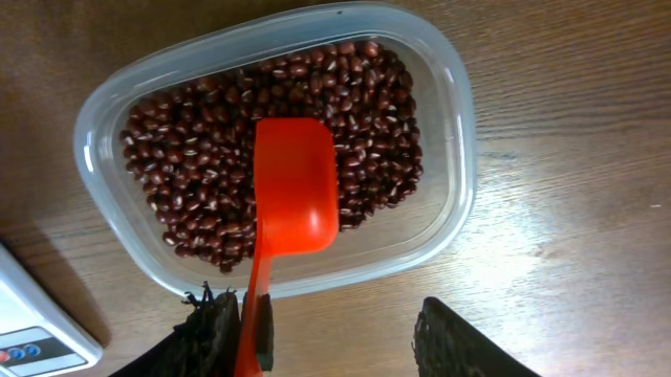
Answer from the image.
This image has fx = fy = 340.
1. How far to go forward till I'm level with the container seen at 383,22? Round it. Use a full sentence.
The approach-axis offset between the TCP and the container seen at 383,22 is 6 centimetres.
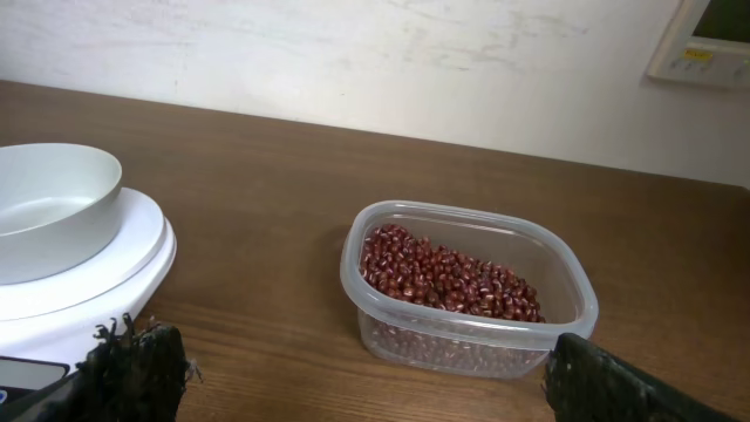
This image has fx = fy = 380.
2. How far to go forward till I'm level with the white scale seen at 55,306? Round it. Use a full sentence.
The approach-axis offset between the TCP and the white scale seen at 55,306 is 12 centimetres.
